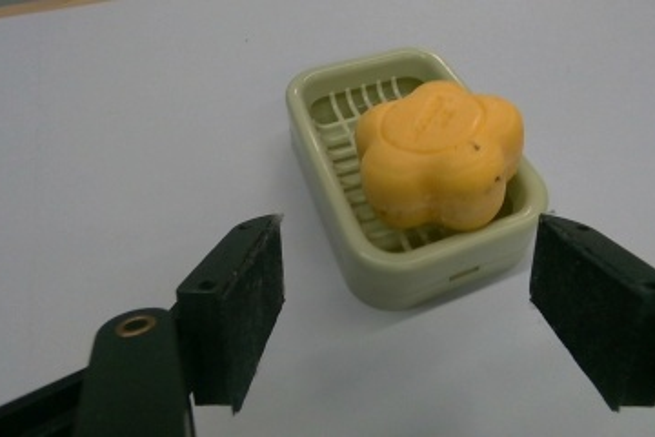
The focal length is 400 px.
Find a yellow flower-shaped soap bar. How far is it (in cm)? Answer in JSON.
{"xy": [439, 139], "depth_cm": 13.6}
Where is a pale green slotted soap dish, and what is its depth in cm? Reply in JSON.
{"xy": [404, 266], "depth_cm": 13.8}
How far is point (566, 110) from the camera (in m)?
0.23
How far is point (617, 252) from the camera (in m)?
0.08
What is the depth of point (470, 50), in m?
0.26
